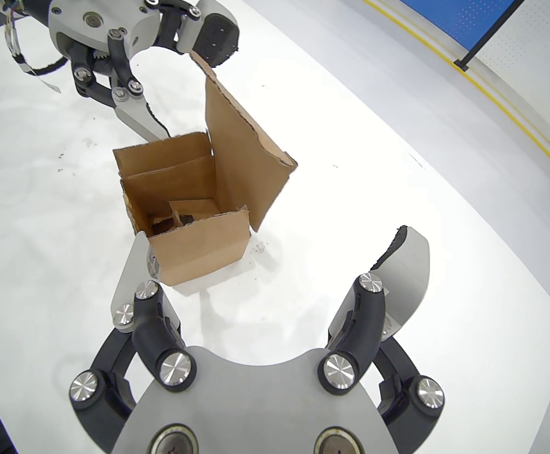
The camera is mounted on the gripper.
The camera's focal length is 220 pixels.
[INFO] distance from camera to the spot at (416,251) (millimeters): 89
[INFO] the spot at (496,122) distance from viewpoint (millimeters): 1707
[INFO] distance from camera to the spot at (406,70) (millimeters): 1663
